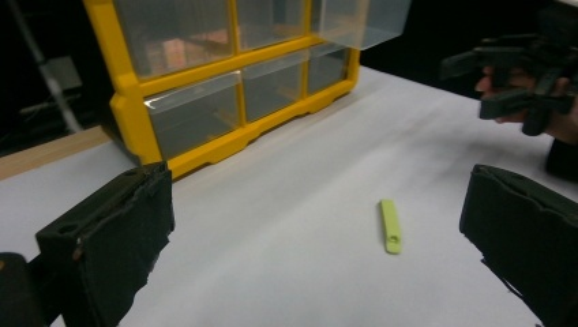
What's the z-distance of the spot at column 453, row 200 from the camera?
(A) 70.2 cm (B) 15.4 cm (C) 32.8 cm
C

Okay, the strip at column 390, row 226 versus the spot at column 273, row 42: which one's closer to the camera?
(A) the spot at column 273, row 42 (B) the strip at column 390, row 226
B

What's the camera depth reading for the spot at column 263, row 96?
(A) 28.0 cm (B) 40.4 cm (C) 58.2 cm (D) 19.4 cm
B

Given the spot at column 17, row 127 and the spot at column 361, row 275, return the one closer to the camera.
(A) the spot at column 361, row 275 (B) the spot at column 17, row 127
A

